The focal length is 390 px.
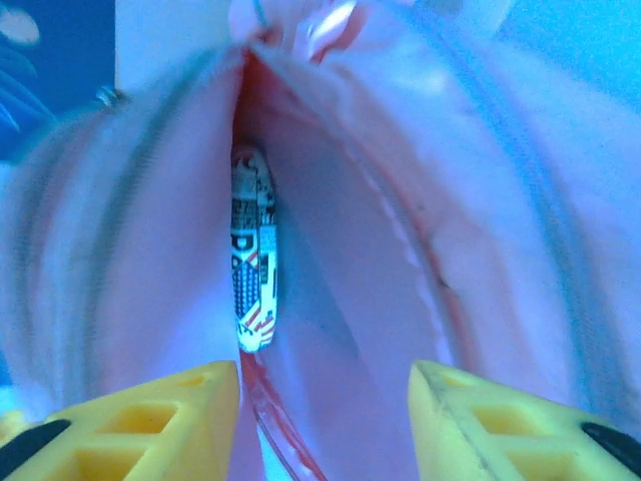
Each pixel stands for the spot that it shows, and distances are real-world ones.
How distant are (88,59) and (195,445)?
52.1 centimetres

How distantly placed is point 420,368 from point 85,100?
554mm

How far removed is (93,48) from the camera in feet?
1.467

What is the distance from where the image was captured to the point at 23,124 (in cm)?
48.6

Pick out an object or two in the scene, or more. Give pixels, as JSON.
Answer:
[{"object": "printed packet", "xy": [252, 261]}]

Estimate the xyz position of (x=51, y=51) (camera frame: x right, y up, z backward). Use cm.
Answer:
(-29.6, 20.9, -43.1)

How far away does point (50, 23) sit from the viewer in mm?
410

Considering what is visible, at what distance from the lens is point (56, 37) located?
16.63 inches

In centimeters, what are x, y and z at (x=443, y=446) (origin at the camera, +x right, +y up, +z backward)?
(2.2, -3.7, -7.0)

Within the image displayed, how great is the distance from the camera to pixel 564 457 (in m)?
0.058

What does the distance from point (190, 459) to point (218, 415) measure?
1.5 cm

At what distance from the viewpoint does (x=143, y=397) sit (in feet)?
0.237

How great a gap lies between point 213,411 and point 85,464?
2.2 cm

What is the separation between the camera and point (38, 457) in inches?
2.17

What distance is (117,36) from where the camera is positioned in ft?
1.466

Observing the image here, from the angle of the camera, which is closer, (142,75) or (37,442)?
(37,442)

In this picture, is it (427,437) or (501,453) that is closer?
(501,453)

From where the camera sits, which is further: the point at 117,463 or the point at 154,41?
the point at 154,41
